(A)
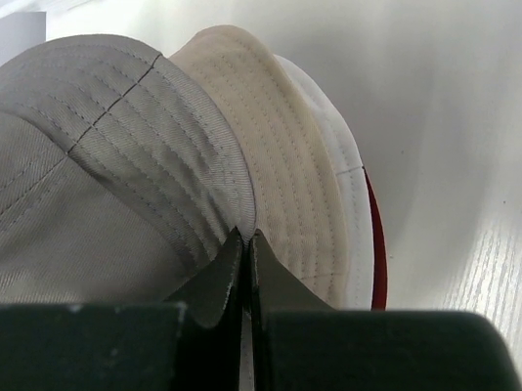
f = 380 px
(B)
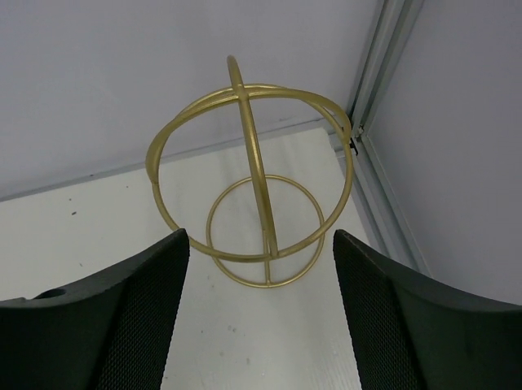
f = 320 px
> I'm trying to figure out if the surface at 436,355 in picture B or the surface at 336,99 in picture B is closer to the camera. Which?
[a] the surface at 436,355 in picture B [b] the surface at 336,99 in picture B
a
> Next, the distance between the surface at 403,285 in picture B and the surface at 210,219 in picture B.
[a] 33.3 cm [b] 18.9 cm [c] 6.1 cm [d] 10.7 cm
a
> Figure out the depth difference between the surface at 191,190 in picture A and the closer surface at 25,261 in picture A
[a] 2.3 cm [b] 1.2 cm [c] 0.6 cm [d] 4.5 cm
a
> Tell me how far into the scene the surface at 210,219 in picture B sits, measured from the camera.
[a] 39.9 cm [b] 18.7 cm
a
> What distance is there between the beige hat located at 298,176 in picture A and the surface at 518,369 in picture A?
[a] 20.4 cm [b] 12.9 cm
a
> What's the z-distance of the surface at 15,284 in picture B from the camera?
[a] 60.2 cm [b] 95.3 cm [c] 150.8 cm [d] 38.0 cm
d
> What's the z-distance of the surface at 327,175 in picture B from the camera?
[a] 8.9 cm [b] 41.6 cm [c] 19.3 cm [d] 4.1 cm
b
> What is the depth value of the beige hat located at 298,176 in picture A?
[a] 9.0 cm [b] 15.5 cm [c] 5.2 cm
b
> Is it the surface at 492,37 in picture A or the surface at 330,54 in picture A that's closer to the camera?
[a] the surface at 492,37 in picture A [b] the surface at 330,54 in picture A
a
